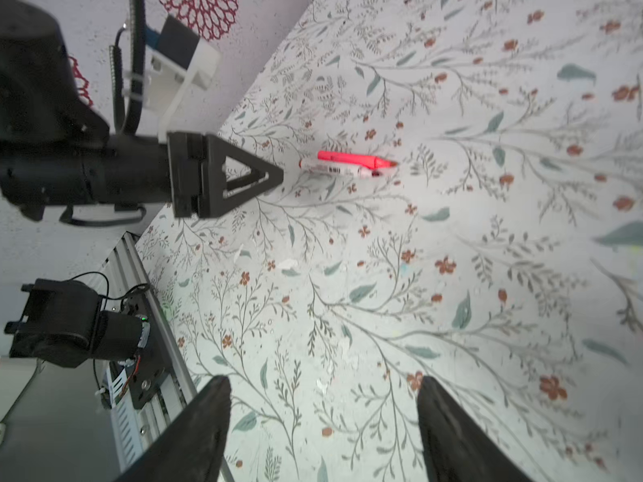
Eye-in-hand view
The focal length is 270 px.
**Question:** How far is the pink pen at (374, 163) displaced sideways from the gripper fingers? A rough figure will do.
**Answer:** Right by 0.06 m.

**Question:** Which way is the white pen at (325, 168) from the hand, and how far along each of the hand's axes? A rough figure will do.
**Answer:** Right by 0.01 m / up by 0.00 m / forward by 0.30 m.

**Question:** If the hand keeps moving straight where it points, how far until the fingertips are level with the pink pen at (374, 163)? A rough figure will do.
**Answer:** 0.27 m.

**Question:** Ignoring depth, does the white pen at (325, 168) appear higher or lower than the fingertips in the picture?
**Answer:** Higher.

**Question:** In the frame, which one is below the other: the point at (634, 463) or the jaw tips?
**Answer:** The point at (634, 463).

